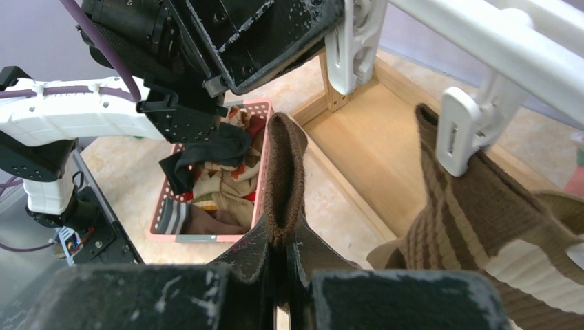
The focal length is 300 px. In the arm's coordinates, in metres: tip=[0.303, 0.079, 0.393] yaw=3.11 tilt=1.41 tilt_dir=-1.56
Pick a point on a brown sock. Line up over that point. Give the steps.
Brown sock: at (286, 172)
Going straight down, the gripper lands at: (348, 299)
Error right in the image ≈ 0.010 m (as if seen from straight overhead; perspective puts the point's pixel left of the landing spot)
Error up in the image ≈ -0.002 m
Image right, in the arm's axes = (cos(yaw), sin(yaw)) = (cos(3.11), sin(3.11)) = (-1.000, 0.032)
Image up, in the arm's axes = (-sin(yaw), cos(yaw)) = (-0.032, -1.000)
Move = error right * image right + error up * image up = 0.010 * (-1.000, 0.032) + (-0.002) * (-0.032, -1.000) = (-0.010, 0.002) m
Target = tip + move = (0.303, 0.079) + (-0.010, 0.002) = (0.293, 0.081) m
Distance to move = sqrt((-0.010)^2 + 0.002^2) = 0.010 m
Lined up before the move (within 0.02 m)? 0.010 < 0.02, so yes
